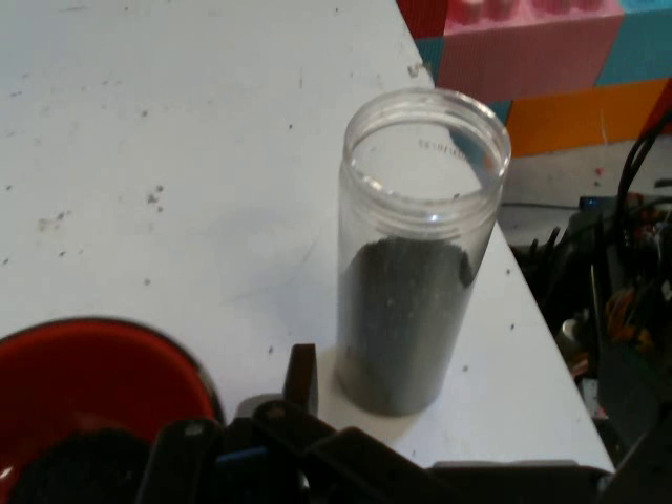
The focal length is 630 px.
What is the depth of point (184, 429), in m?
0.121
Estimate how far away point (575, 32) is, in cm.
101.4
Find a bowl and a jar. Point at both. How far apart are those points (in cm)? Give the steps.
Bowl: at (96, 390), depth ≈ 34.4 cm
Jar: at (415, 264), depth ≈ 23.8 cm
Difference across the image ≈ 17.3 cm
Depth difference = 34.4 - 23.8 = 10.6 cm
Distance = √(difference across the image² + depth difference²) = √(17.3² + 10.6²) = 20.3 cm
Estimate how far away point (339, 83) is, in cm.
53.3
